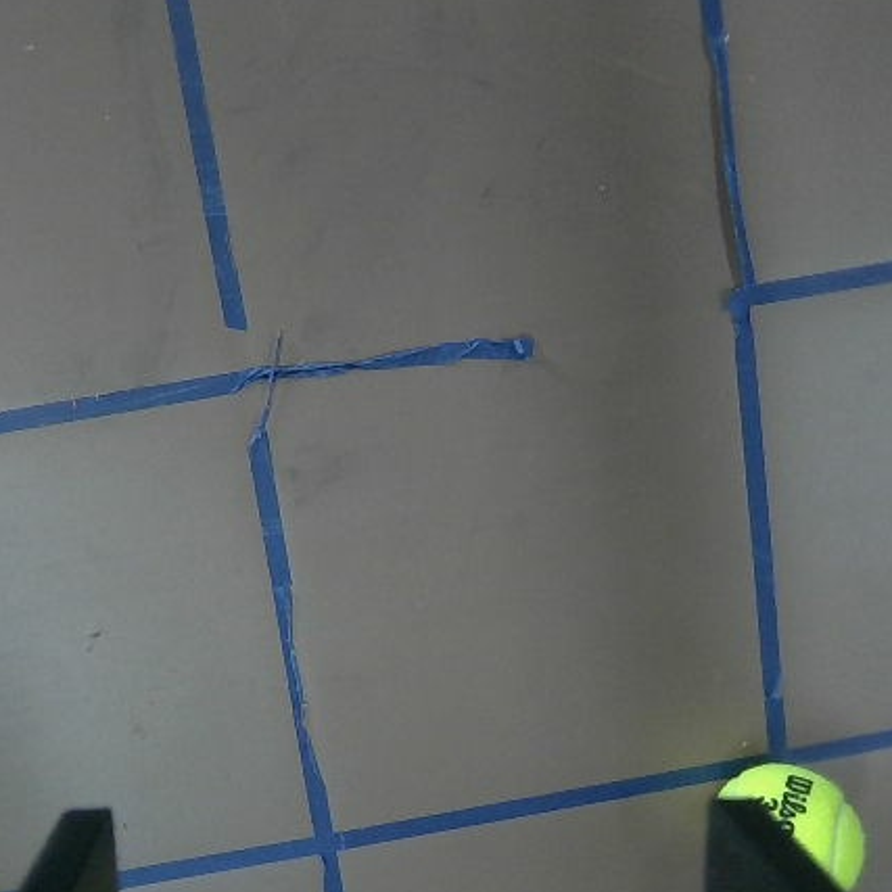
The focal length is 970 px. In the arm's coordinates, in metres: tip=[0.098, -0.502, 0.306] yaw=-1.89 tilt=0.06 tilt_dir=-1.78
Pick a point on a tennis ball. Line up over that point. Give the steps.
Tennis ball: pixel (803, 801)
Spot straight below the gripper: (324, 534)
Error right in the image ≈ 0.218 m
Error up in the image ≈ -0.126 m
Image right, in the arm's axes = (cos(yaw), sin(yaw)) = (cos(-1.89), sin(-1.89)) = (-0.314, -0.949)
Image up, in the arm's axes = (-sin(yaw), cos(yaw)) = (0.949, -0.314)
Move = error right × image right + error up × image up = 0.218 × (-0.314, -0.949) + (-0.126) × (0.949, -0.314) = (-0.188, -0.167) m
Target = tip + move = (0.098, -0.502) + (-0.188, -0.167) = (-0.090, -0.669) m
Distance to move = √((-0.188)² + (-0.167)²) = 0.251 m
Lined up before the move (within 0.02 m)? 0.251 ≥ 0.02, so no
